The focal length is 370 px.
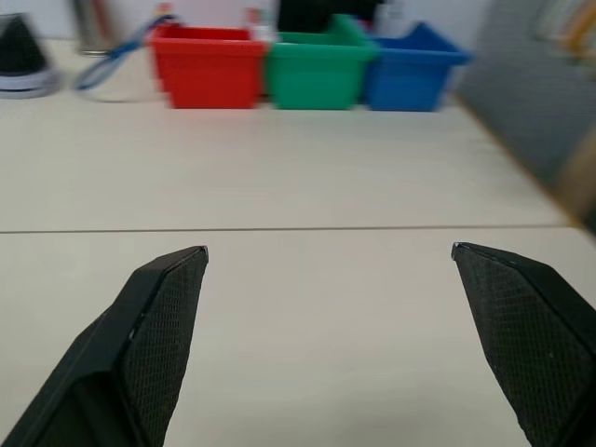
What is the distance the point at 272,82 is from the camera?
44.9 centimetres

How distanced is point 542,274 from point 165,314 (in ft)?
0.249

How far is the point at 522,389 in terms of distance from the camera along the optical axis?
0.236 feet

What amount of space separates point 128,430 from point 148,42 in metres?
0.417

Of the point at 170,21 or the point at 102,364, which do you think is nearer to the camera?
the point at 102,364

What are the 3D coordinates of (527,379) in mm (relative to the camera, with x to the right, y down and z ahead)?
(45, 30, 70)

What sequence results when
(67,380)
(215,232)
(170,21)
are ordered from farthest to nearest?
(170,21)
(215,232)
(67,380)

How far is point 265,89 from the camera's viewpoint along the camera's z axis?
457 millimetres

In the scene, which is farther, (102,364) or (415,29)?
(415,29)

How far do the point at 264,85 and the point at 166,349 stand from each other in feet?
1.409

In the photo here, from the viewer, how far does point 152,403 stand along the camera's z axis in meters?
0.066

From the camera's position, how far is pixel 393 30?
1.913ft

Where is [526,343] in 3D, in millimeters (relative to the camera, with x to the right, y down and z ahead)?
(45, 23, 71)

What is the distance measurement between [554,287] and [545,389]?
0.019 m

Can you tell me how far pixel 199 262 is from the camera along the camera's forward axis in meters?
0.098

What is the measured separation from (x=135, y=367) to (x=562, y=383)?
0.238ft

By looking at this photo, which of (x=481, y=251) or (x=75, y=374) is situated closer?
(x=75, y=374)

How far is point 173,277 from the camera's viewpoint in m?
0.078

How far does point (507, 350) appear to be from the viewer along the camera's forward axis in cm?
7.7

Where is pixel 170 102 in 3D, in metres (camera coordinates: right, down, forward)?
(-0.146, -0.142, 0.431)

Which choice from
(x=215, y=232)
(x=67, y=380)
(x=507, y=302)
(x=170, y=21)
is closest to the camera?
(x=67, y=380)

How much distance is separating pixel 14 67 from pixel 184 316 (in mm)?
467

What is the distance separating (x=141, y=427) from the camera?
62 millimetres
